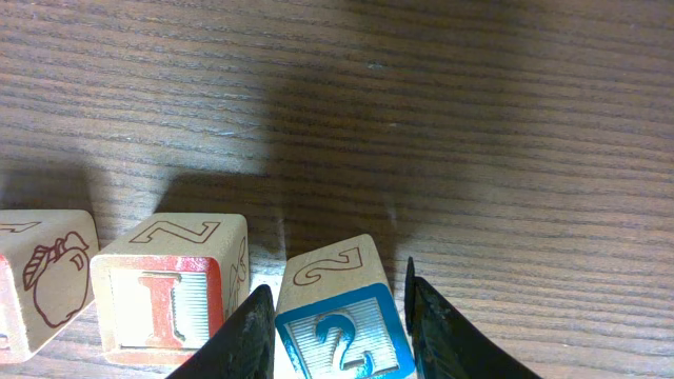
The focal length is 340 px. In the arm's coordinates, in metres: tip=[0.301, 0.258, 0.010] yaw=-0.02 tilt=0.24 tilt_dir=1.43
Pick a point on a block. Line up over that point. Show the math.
Block: pixel (338, 322)
Going straight down, the gripper lands at: (332, 313)
Offset right in the image ≈ 0.001 m
Offset up in the image ≈ 0.004 m
Image right, in the arm's axes = (cos(yaw), sin(yaw)) = (cos(-0.02), sin(-0.02)) = (1.000, -0.020)
Image up, in the arm's axes = (-sin(yaw), cos(yaw)) = (0.020, 1.000)
Move = offset right × image right + offset up × image up = 0.001 × (1.000, -0.020) + 0.004 × (0.020, 1.000) = (0.001, 0.004) m
Goal = tip + move = (0.301, 0.258) + (0.001, 0.004) = (0.302, 0.262) m
Length of the move = √(0.001² + 0.004²) = 0.004 m
Lined up before moving (within 0.02 m)? 0.004 < 0.02, so yes
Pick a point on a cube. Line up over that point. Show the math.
Cube: pixel (170, 272)
Going straight down, the gripper lands at: (332, 313)
Offset right in the image ≈ -0.038 m
Offset up in the image ≈ 0.017 m
Image right, in the arm's axes = (cos(yaw), sin(yaw)) = (cos(-0.02), sin(-0.02)) = (1.000, -0.020)
Image up, in the arm's axes = (-sin(yaw), cos(yaw)) = (0.020, 1.000)
Move = offset right × image right + offset up × image up = -0.038 × (1.000, -0.020) + 0.017 × (0.020, 1.000) = (-0.038, 0.018) m
Goal = tip + move = (0.301, 0.258) + (-0.038, 0.018) = (0.263, 0.276) m
Length of the move = √((-0.038)² + 0.018²) = 0.042 m
Lined up before moving (within 0.02 m)? 0.042 ≥ 0.02, so no
